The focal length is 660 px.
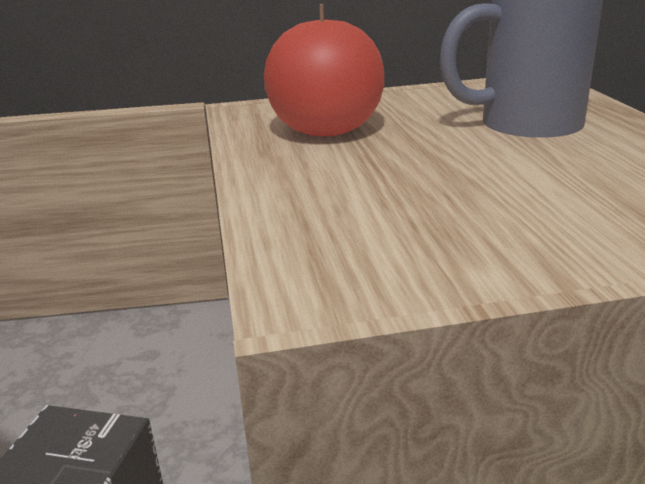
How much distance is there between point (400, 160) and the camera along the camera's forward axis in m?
0.399

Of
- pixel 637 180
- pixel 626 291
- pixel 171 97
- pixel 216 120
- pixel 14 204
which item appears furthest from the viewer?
pixel 171 97

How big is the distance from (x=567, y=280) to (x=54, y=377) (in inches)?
15.87

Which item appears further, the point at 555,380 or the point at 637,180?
the point at 637,180

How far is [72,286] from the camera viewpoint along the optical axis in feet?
1.897

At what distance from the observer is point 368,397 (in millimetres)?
256

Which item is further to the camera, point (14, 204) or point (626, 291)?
point (14, 204)

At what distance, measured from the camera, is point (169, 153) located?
1.747 ft

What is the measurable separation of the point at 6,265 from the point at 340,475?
1.333 feet

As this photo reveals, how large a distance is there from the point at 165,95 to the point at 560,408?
0.656m

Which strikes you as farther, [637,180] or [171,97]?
[171,97]

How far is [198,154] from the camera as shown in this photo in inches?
21.09

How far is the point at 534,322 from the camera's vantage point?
0.255 meters

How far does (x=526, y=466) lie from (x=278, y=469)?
11.1cm

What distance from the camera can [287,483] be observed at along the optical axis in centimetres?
26.9

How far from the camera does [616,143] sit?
1.345 ft

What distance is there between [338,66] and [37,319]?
1.210 feet

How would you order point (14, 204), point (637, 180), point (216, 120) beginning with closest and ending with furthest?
point (637, 180), point (216, 120), point (14, 204)

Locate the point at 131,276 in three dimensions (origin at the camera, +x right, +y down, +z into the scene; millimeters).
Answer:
(-168, 30, 580)

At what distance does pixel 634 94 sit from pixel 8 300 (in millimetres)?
729

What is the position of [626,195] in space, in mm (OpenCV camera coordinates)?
(157, -24, 342)

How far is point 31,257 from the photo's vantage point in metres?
0.561

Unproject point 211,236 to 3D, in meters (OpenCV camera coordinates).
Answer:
(-0.096, -0.005, 0.571)
